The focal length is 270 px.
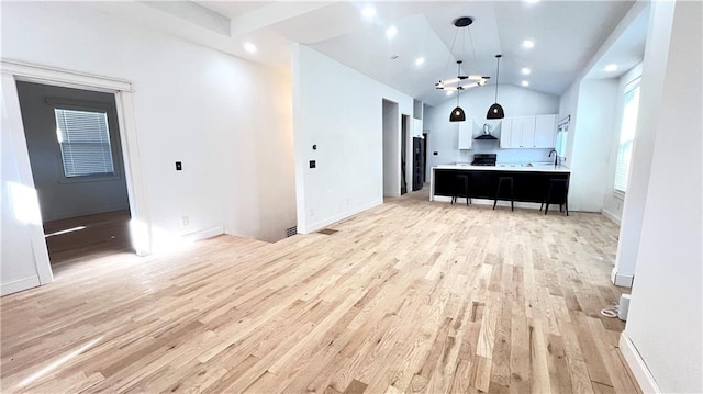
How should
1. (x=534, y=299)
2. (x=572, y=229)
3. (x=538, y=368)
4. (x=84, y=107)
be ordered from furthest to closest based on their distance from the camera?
1. (x=84, y=107)
2. (x=572, y=229)
3. (x=534, y=299)
4. (x=538, y=368)

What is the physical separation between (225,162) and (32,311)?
2.66 meters

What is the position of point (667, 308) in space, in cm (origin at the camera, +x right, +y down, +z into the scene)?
(157, 56, 136)

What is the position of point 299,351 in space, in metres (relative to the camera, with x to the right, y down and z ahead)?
(-0.34, 1.01, 1.79)

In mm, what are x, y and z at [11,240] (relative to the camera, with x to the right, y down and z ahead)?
(-3234, 418, 2609)

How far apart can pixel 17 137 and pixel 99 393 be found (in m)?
2.65

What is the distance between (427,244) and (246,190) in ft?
10.4

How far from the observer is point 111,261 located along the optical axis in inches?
134

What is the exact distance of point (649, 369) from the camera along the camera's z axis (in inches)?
56.9

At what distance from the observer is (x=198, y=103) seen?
13.0ft

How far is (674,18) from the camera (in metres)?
1.42

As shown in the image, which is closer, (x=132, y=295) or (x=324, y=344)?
(x=324, y=344)

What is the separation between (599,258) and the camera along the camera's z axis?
3305 mm

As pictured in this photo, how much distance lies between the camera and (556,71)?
6020 mm

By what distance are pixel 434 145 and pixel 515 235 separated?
21.7ft

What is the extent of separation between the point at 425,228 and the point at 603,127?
423 cm

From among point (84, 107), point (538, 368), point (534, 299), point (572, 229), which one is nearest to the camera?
point (538, 368)

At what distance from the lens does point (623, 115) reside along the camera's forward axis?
4.97m

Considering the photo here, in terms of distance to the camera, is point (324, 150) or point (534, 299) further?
point (324, 150)

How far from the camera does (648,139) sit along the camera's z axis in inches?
91.8

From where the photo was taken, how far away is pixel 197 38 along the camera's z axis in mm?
3729

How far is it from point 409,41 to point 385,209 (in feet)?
11.2

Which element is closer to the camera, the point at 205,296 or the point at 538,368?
the point at 538,368
